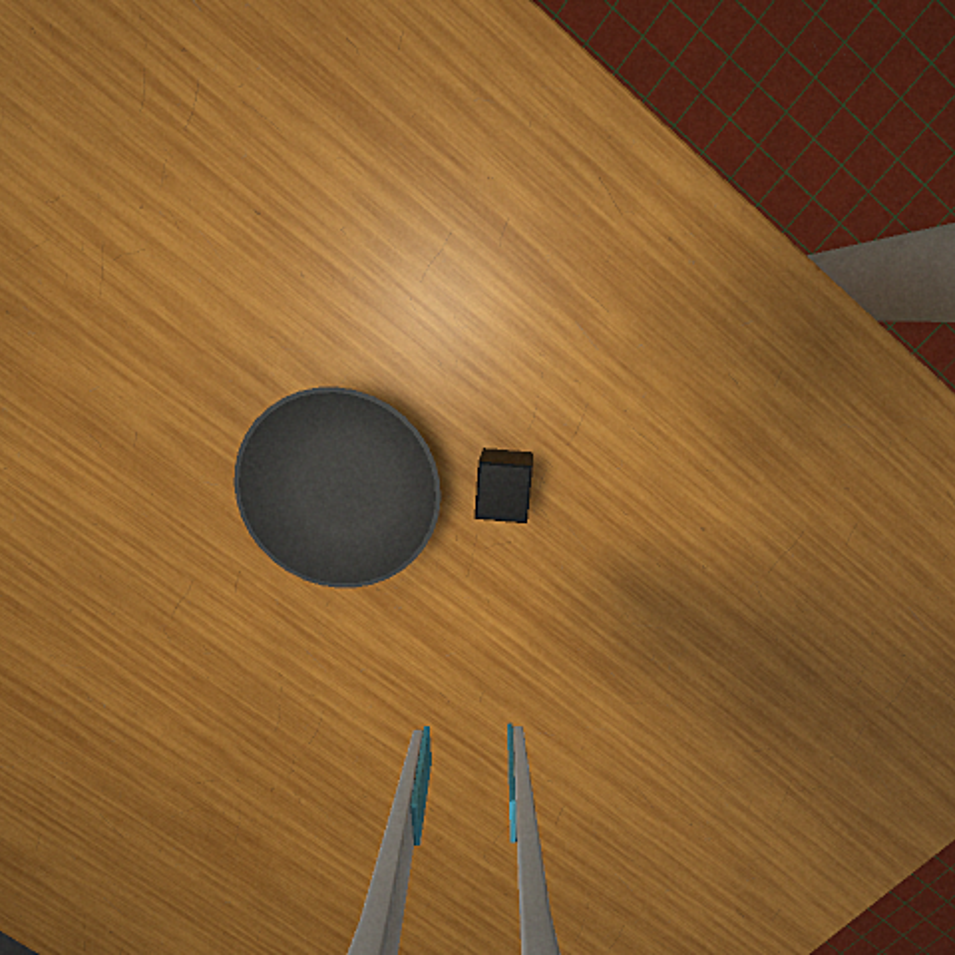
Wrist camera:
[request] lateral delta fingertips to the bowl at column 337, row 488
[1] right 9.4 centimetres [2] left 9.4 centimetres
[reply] [2]
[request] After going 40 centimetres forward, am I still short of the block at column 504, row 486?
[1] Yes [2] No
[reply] [2]
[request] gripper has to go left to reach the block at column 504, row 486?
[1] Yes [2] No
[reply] [2]
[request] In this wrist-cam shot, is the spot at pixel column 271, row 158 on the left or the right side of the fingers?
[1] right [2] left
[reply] [2]
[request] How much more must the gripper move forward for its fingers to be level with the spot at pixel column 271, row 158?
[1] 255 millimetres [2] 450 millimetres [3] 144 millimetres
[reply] [1]
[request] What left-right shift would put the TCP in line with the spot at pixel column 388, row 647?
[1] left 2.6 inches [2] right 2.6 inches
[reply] [1]
